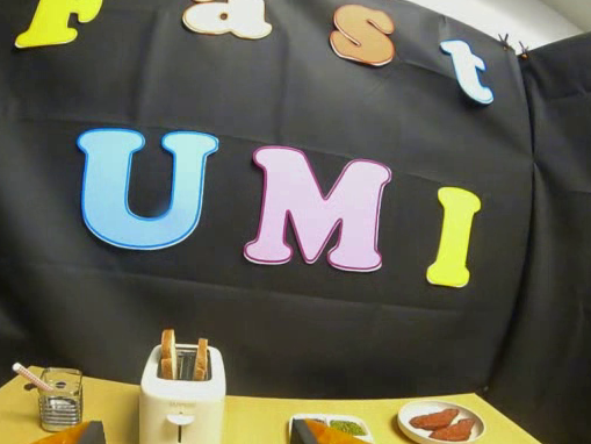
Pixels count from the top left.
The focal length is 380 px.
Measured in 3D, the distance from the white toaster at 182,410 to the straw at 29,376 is 23.6 cm.
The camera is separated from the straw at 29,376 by 39.6 cm.
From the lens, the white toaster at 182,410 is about 41.2 cm away.
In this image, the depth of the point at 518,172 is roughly 110.5 cm.
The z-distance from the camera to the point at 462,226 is 101.3 cm.
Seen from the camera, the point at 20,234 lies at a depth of 67.4 cm.
